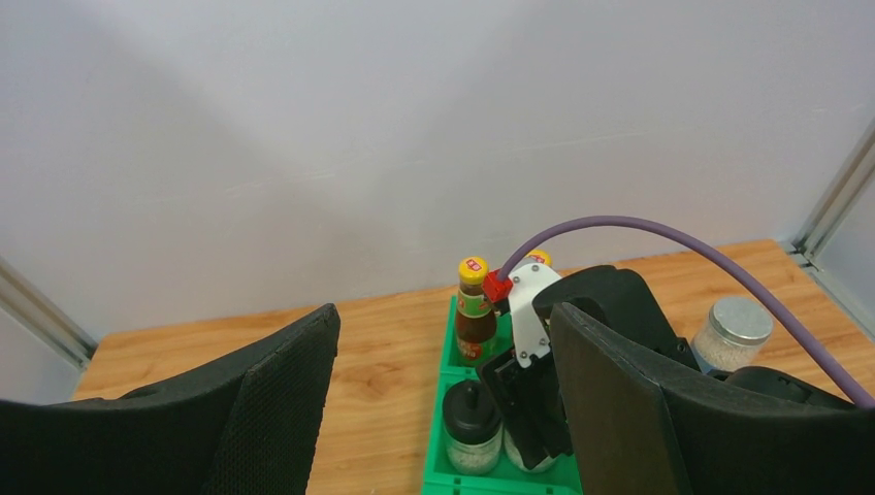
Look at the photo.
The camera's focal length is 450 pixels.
How far does the TCP still need to travel forward to reach the level of the jar at (734, 334)? No need to be exact. Tell me briefly.
Roughly 0.15 meters ahead of the tips.
What lateral offset separates the jar at (734, 334) from the gripper's fingertips? No need to be exact. Tell me briefly.
0.29 meters right, roughly.
